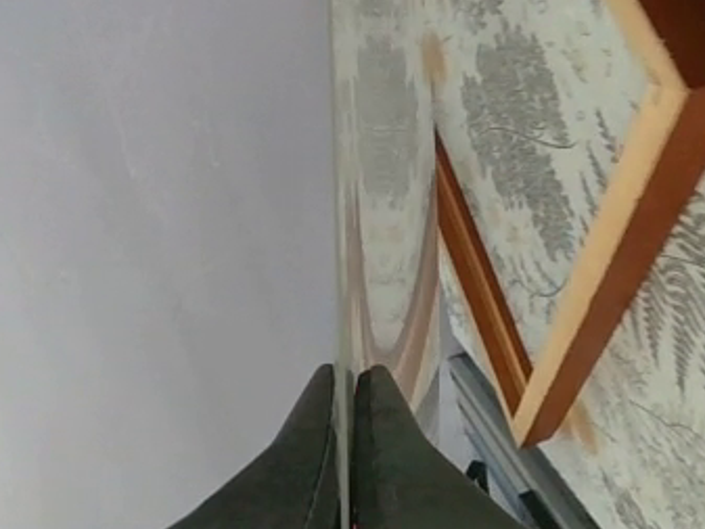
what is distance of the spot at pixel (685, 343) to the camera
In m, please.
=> 0.290 metres.
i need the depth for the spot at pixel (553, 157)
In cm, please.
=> 36.6 centimetres.
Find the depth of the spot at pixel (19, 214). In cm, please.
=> 71.3 centimetres.
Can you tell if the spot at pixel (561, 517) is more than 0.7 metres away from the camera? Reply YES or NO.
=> NO.
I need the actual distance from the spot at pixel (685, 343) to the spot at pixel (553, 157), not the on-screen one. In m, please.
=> 0.106 metres.
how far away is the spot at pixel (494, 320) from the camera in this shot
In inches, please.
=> 20.7 inches.
